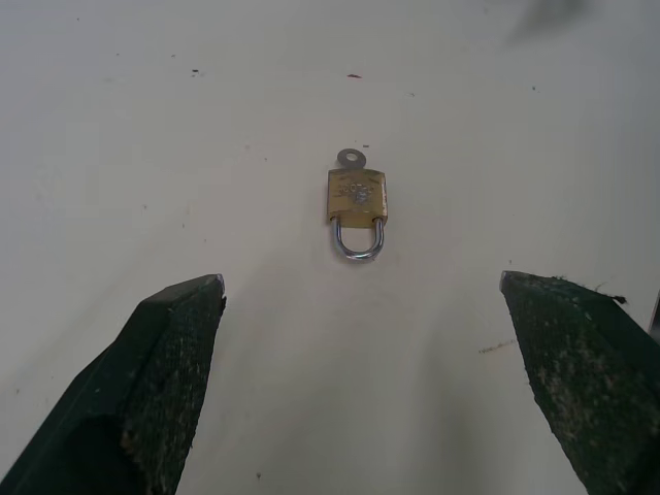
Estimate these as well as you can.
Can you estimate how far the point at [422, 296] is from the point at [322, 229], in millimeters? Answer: about 47 mm
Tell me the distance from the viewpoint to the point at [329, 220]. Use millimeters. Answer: about 161 mm
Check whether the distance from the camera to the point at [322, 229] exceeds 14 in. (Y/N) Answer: N
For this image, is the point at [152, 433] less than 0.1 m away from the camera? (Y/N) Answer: Y
